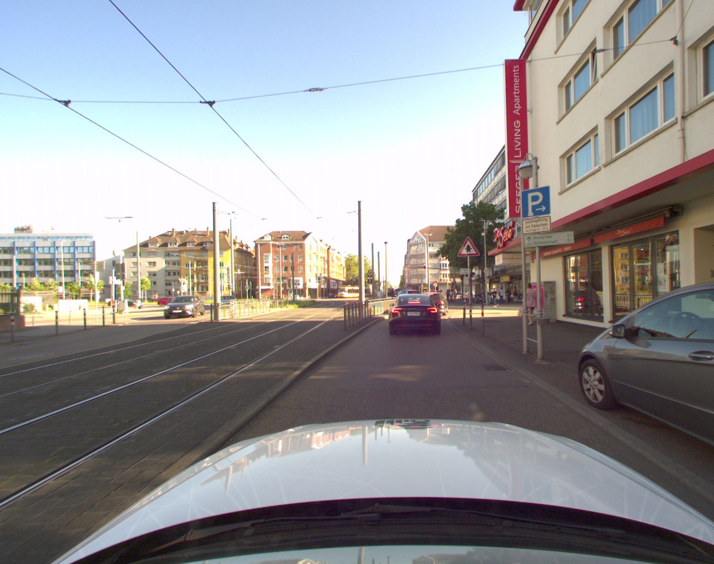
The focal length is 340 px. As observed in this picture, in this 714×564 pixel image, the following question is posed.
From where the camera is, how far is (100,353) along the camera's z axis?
9.74 metres

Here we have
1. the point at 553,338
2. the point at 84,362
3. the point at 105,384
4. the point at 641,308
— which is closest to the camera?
the point at 641,308

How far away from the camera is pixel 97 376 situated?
6.75 meters

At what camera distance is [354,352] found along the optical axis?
28.5 feet

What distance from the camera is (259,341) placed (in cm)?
1070

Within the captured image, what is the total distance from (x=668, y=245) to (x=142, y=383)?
463 inches

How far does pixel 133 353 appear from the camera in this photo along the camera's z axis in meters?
9.39

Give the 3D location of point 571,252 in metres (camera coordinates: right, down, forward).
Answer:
(8.12, -1.09, 12.02)

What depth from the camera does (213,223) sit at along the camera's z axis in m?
19.8

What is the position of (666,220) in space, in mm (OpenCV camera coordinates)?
(7512, -1470, 7433)

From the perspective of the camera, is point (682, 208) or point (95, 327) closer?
point (682, 208)

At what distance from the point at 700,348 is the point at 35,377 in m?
9.92

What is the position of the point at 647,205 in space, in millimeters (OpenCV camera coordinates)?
(6857, -1788, 7288)

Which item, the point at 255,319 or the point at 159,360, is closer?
the point at 159,360

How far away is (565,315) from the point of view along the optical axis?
12.6 m

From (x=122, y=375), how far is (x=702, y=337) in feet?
27.5

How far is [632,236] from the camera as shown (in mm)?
8639

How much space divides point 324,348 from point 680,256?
867cm

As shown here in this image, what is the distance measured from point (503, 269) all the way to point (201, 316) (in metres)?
35.7

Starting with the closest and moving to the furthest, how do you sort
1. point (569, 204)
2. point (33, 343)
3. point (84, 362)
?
point (84, 362) < point (569, 204) < point (33, 343)

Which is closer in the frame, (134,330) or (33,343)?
(33,343)

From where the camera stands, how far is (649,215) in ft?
24.6

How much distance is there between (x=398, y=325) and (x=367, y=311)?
21.4ft
